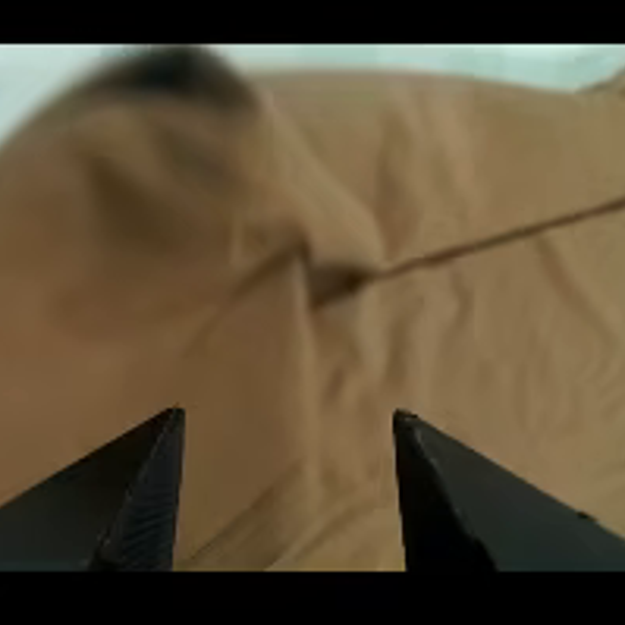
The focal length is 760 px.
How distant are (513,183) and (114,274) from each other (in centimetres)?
19.7

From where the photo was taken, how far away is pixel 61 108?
226 millimetres

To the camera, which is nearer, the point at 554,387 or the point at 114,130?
the point at 114,130

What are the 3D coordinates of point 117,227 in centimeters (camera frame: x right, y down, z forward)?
(-6.3, -2.7, 24.2)

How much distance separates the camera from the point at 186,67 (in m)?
0.248

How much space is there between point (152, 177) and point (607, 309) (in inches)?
10.74

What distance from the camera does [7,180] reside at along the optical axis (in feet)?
0.723

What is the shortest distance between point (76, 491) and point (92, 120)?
0.566ft

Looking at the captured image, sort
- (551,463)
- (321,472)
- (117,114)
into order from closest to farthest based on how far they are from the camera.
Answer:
(117,114)
(321,472)
(551,463)

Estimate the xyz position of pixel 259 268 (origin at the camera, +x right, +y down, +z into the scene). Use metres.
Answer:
(-0.020, -0.016, 0.276)

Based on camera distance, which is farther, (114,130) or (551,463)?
(551,463)

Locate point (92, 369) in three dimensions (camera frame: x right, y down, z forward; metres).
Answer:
(-0.072, 0.018, 0.245)

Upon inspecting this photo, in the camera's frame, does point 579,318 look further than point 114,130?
Yes

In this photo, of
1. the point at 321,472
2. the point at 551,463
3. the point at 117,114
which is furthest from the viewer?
the point at 551,463

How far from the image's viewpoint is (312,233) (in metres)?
0.285

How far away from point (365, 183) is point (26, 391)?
151 millimetres

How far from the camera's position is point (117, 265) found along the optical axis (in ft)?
0.802

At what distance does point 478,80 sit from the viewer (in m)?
0.328

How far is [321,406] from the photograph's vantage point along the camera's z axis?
30.5cm

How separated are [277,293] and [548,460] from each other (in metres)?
0.204

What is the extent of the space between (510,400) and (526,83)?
15.1cm

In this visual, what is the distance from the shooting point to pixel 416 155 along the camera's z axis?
31.4 centimetres

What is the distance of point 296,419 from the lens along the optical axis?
29.9cm
